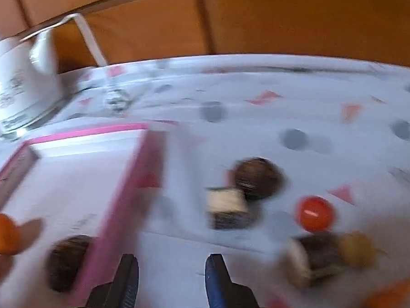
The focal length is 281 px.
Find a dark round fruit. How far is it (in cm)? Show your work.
Pixel: (257, 178)
Opposite edges: (241, 160), (272, 196)
Size in the image = sqrt((272 - 241)^2 + (196 - 160)^2) = 48 px
True size: about 4.1 cm
Depth = focal length * true size / size in the image = 281 * 4.1 / 48 = 24.0 cm
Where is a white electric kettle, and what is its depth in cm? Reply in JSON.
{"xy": [13, 87], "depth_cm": 39.1}
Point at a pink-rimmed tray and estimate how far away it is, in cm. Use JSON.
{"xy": [123, 182], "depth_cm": 22.7}
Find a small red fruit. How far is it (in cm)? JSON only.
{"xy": [316, 213], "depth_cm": 18.6}
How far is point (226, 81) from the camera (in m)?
0.382
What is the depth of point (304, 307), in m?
0.154
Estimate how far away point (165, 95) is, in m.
0.398
